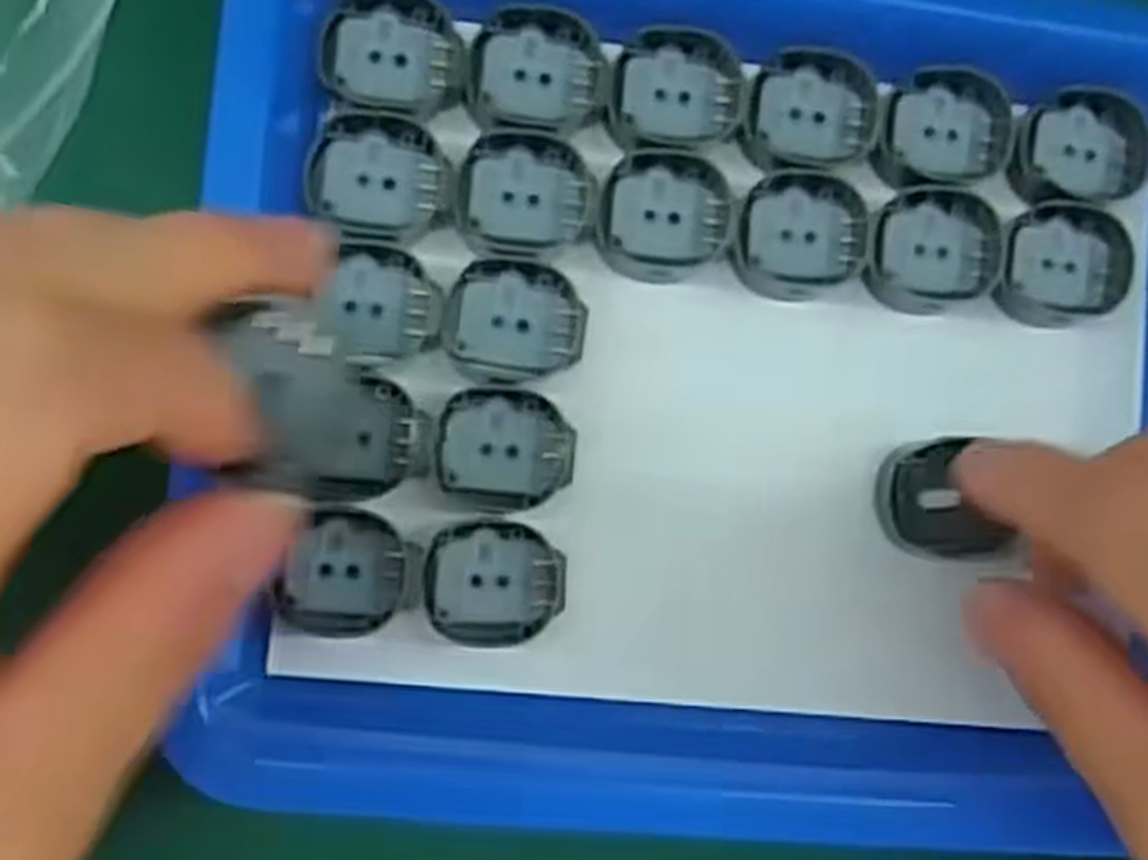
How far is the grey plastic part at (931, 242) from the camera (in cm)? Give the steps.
Endpoints: (864, 269), (999, 269)
True span ≈ 2.9 cm
Span in pixels = 999 − 864 = 135 px
Focal length ≈ 1230 px
Distance from the camera = focal length × true span ÷ span in pixels = 1230 × 2.9 ÷ 135 = 26.4 cm
